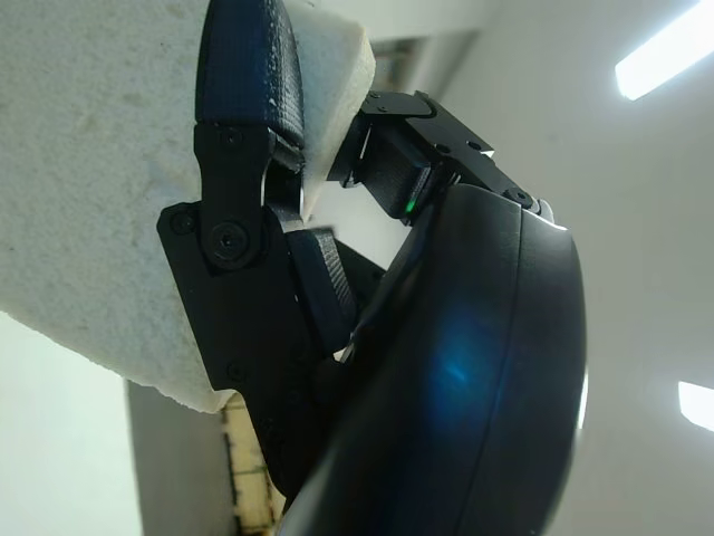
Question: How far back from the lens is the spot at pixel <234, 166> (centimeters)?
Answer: 7.2cm

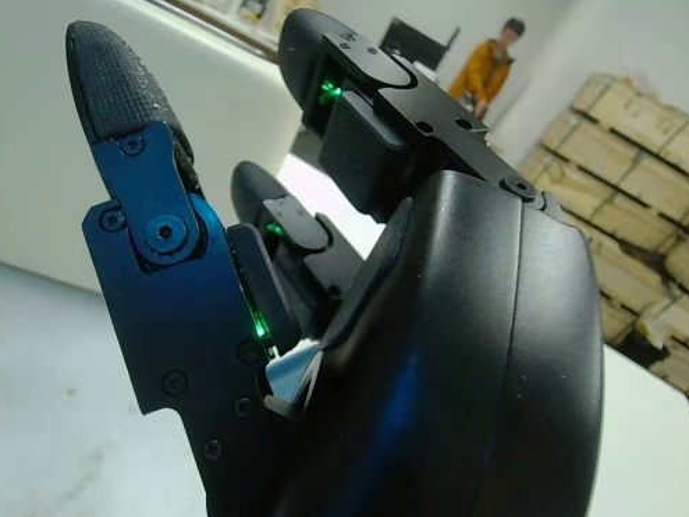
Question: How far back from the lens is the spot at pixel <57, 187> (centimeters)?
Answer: 22.2cm

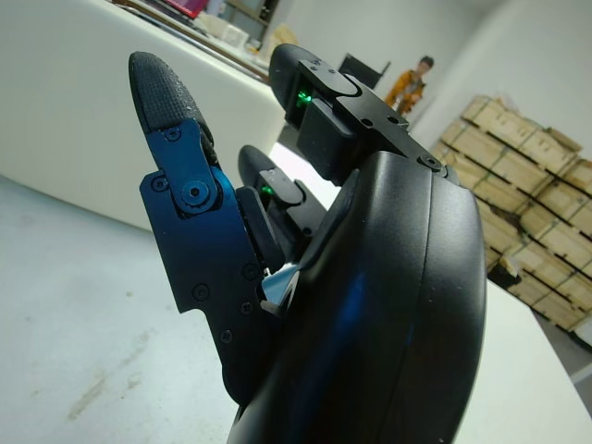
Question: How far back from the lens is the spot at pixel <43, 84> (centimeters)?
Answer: 19.8cm

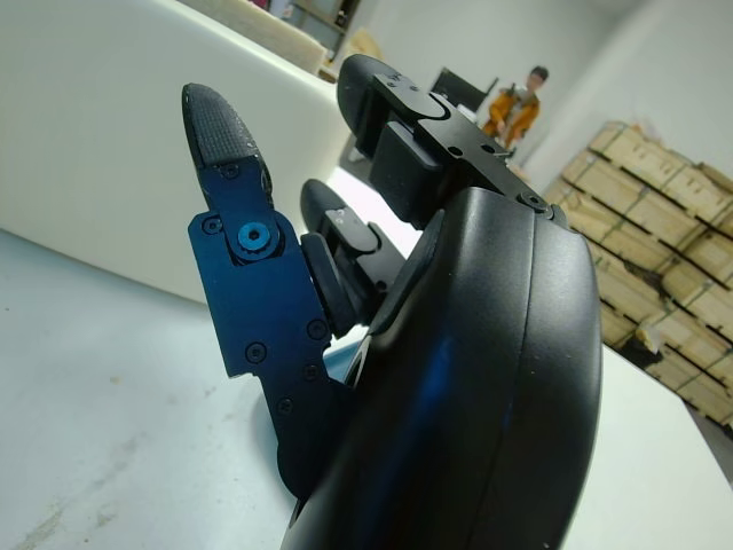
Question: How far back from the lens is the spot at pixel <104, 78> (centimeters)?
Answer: 17.6cm

